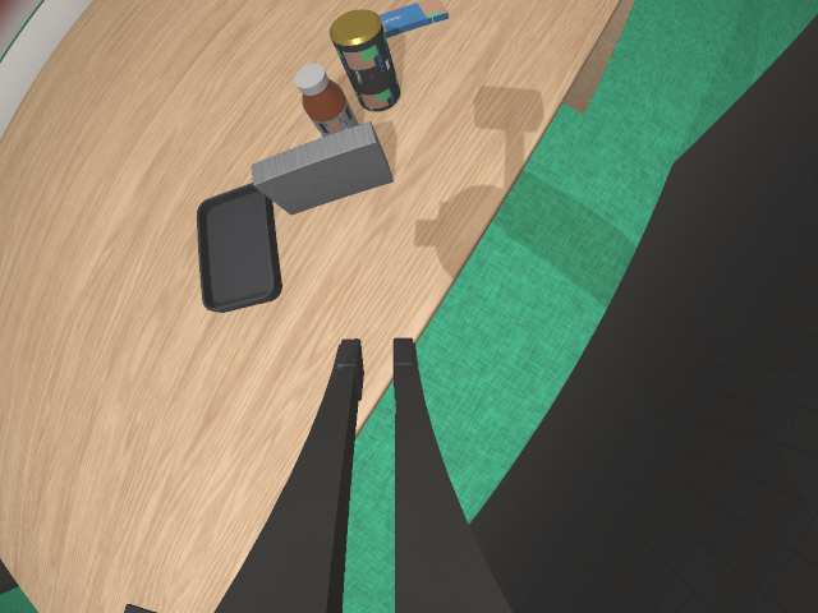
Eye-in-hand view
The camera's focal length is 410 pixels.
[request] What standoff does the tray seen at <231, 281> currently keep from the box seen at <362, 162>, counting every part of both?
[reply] 2.1 centimetres.
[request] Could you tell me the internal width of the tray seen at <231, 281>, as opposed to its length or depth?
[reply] 9.2 centimetres.
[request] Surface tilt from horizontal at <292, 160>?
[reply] 0 degrees.
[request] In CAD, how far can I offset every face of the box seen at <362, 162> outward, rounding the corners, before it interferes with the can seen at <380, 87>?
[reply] 7.3 centimetres.
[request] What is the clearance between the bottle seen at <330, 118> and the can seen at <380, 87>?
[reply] 2.3 centimetres.
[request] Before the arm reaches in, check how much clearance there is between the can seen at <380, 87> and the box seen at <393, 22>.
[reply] 7.4 centimetres.
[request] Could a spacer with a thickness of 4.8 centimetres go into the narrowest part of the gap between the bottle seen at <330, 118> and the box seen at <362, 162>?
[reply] No.
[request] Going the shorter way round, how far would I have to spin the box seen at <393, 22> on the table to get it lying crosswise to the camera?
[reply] 20 degrees.
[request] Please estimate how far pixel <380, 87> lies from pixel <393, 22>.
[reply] 14.9 centimetres.
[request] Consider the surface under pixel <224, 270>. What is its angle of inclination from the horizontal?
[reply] 0 degrees.
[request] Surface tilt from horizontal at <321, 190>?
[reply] 90 degrees.
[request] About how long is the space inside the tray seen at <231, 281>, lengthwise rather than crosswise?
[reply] 13.6 centimetres.
